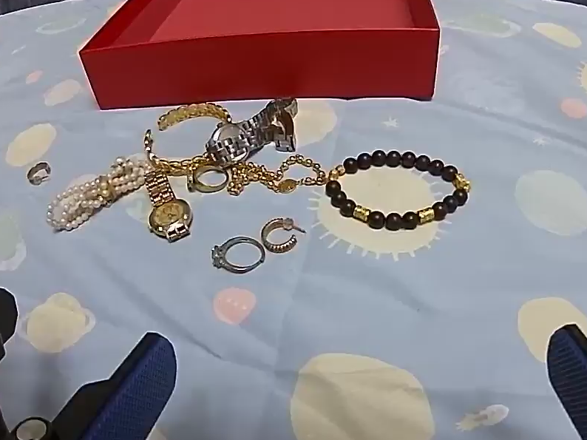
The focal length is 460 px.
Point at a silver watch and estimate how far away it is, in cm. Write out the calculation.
Location: (231, 143)
Opposite edges: (205, 146), (293, 123)
Apparent size = sqrt((293 - 205)^2 + (146 - 123)^2) = 91 px
True size ≈ 5.3 cm
Distance from the camera = focal length * true size / apparent size = 460 * 5.3 / 91 = 26.8 cm
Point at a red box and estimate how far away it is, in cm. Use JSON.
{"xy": [326, 16], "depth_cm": 38.1}
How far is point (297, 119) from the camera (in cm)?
27.7
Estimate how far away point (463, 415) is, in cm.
15.3
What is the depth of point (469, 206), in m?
0.228
